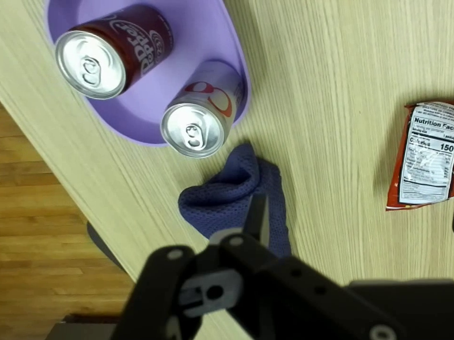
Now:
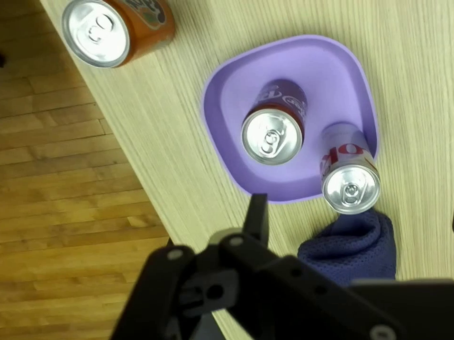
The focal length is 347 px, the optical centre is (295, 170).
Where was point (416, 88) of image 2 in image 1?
[294, 25]
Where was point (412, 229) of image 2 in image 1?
[303, 182]
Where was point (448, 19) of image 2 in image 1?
out of view
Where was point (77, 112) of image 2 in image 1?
hidden
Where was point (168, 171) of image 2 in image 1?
[40, 103]
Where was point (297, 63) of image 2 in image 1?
out of view
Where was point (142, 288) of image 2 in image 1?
on the gripper
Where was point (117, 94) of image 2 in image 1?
out of view
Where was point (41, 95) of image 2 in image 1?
out of view
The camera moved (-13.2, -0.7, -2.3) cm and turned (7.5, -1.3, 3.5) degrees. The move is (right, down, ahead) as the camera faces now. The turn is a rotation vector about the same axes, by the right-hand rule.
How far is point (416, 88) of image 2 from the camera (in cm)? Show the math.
In image 1: (294, 25)
Lens distortion: small
Without the rotation = (294, 25) rotated by (-7.5, 1.3, -3.5) degrees = (295, 76)
Disparity in x = 295 - 416 = -121 px
Pixels from centre = 295 - 295 = 0 px
Depth = (focal length × move right - pixels from centre × move ahead) / disparity = (347 × (-13.2) - 0 × (-2.3)) / (-121) = (-4580.4 - 0) / (-121) = -4580.4 / (-121) = 37.9 cm
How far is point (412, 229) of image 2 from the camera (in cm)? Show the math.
In image 1: (303, 182)
Lens distortion: small
Without the rotation = (303, 182) rotated by (-7.5, 1.3, -3.5) degrees = (313, 227)
Disparity in x = 313 - 412 = -99 px
Pixels from centre = 313 - 295 = 18 px
Depth = (focal length × move right - pixels from centre × move ahead) / disparity = (347 × (-13.2) - 18 × (-2.3)) / (-99) = (-4580.4 - (-41.4)) / (-99) = -4539 / (-99) = 45.8 cm
